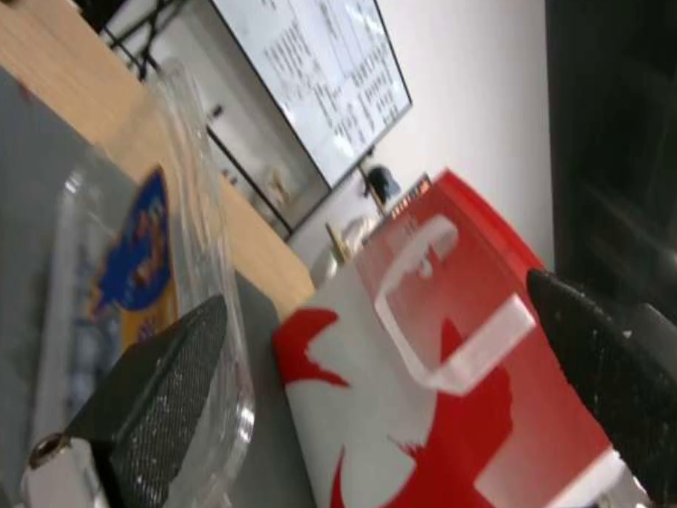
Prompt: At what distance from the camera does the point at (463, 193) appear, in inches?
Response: 15.9 in or so.

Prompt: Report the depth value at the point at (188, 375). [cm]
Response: About 9.3 cm from the camera.

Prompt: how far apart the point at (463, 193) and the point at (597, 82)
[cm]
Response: Looks like 408.9 cm.

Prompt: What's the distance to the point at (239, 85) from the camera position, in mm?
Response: 2815 mm from the camera.

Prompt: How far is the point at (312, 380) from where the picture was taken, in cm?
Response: 41.6 cm or so.

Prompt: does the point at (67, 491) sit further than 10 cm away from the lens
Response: no

